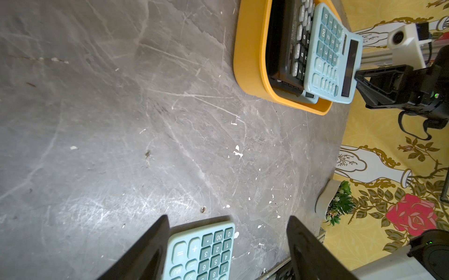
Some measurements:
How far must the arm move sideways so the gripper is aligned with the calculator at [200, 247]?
3.6 cm to the left
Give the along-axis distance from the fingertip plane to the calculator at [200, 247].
6.9 cm
